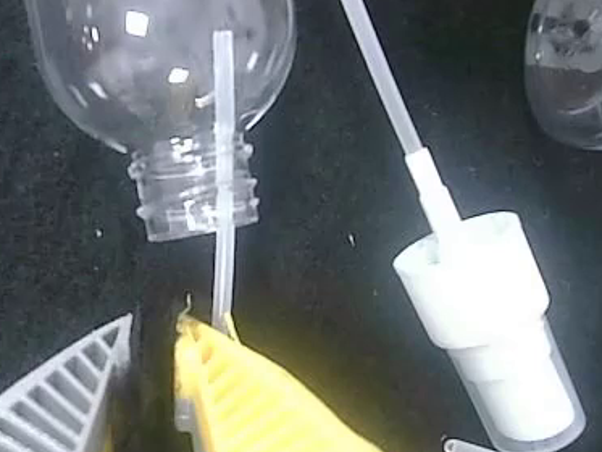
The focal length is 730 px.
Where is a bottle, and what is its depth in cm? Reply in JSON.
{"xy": [146, 2], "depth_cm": 10.4}
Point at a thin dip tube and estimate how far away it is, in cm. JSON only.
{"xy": [220, 100], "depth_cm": 11.4}
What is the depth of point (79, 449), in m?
0.100
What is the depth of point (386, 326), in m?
0.148
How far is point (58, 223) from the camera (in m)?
0.145
